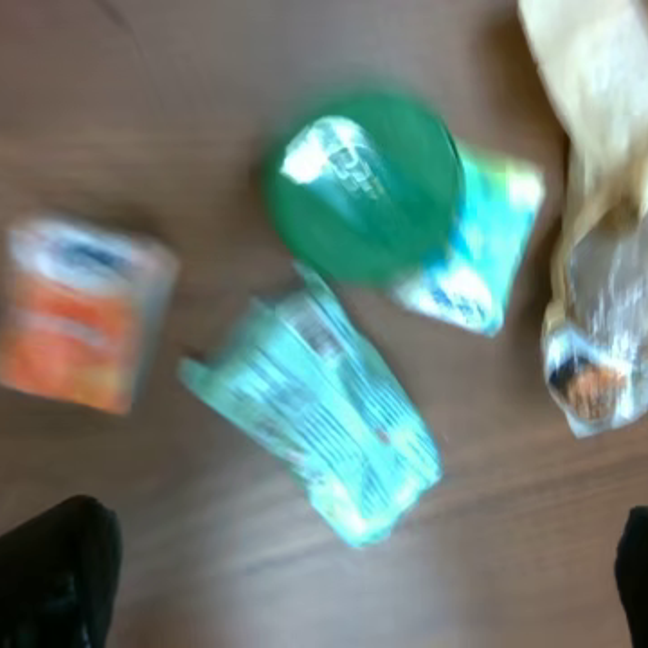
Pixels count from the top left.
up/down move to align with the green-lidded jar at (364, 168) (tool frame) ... up by 1.4 inches
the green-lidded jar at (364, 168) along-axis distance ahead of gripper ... 4.8 inches
